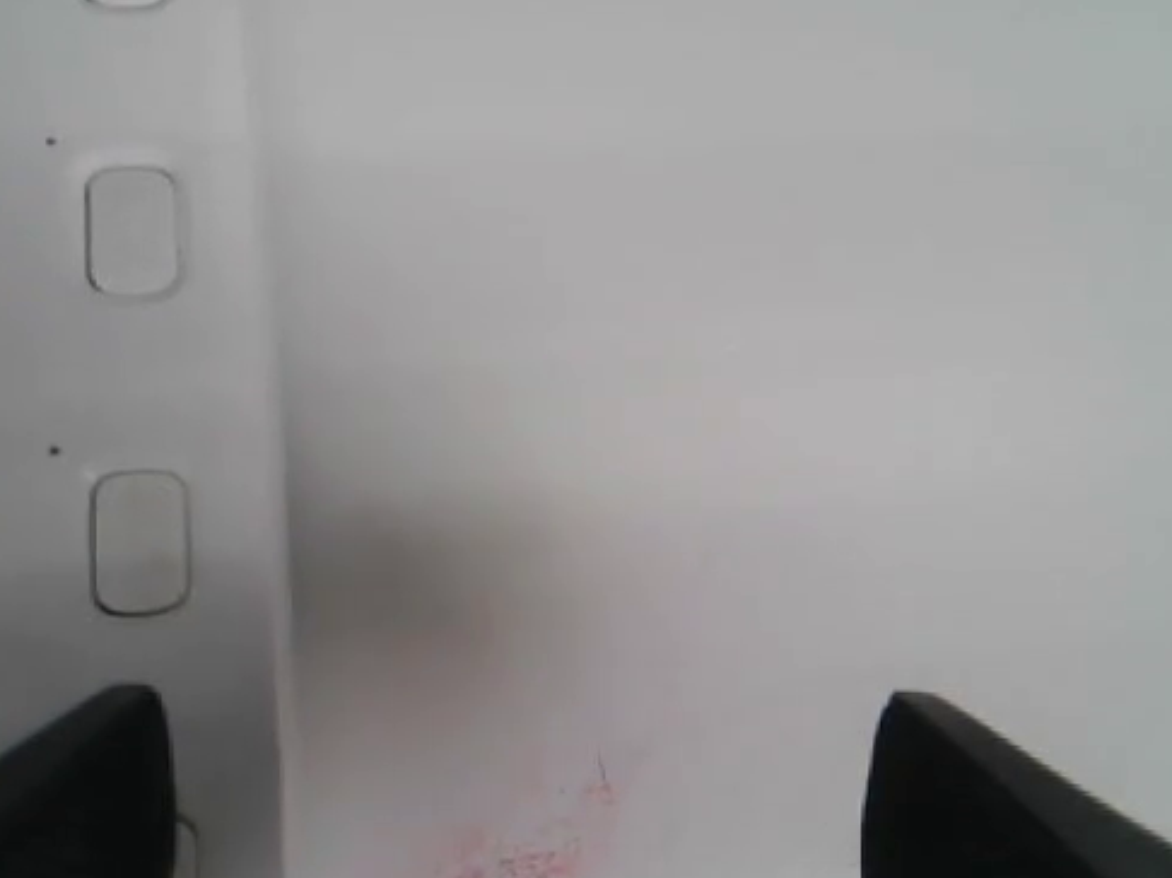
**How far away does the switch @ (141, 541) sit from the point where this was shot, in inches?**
about 5.8 inches

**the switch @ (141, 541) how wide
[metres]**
about 0.011 metres

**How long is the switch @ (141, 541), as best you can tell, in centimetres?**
about 1.8 centimetres

